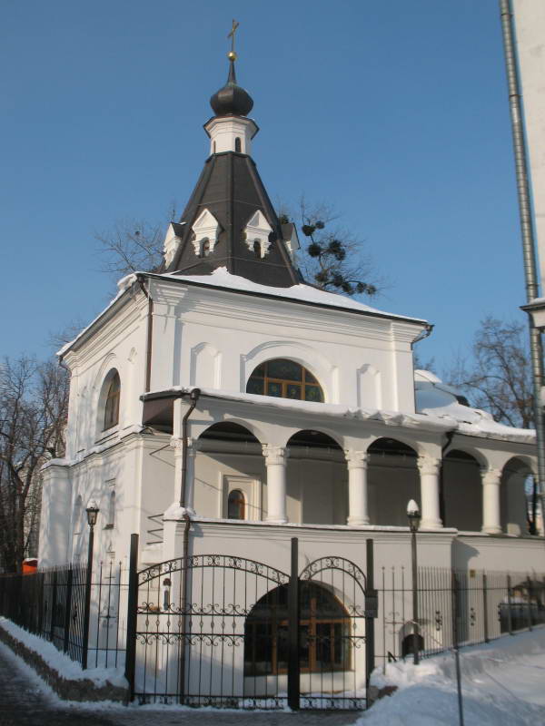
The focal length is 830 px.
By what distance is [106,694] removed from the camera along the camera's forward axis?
10.8 m

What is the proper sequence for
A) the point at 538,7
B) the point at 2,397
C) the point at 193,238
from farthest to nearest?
the point at 2,397 → the point at 193,238 → the point at 538,7

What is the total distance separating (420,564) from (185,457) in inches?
207

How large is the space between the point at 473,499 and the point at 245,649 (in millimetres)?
9359

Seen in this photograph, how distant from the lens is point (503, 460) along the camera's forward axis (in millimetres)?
19875

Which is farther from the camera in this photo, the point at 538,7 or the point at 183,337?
the point at 183,337

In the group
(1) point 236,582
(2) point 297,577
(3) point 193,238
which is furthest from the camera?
(3) point 193,238

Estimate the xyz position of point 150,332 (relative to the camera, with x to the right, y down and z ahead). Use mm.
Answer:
(-2720, -678, 18391)

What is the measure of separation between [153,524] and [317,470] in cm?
444

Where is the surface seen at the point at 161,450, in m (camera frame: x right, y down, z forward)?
(-2.40, 1.89, 17.80)

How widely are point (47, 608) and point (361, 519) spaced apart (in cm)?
655

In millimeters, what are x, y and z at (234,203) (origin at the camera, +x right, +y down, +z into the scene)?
(-1034, -4373, 22656)

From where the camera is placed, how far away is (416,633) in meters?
10.6

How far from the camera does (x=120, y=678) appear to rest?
10867mm

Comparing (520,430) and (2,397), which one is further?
(2,397)

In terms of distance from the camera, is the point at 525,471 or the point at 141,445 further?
the point at 525,471

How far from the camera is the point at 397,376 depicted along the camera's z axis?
21062 mm

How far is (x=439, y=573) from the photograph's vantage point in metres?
16.7

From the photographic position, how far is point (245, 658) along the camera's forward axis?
15.4 m

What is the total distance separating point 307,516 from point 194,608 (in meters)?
5.52

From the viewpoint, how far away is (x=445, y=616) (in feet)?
53.2

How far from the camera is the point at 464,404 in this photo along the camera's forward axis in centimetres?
2547

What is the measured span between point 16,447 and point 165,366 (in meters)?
16.6
